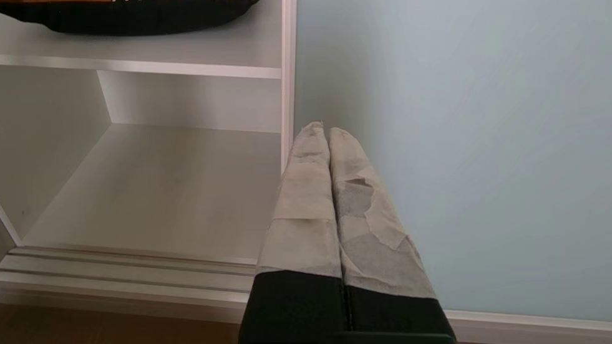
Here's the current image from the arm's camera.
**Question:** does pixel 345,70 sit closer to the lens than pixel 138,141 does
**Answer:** Yes

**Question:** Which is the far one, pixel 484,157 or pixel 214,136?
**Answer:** pixel 214,136

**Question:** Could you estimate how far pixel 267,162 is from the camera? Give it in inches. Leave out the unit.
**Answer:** 41.6

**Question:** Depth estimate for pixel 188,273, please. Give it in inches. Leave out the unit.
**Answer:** 32.1

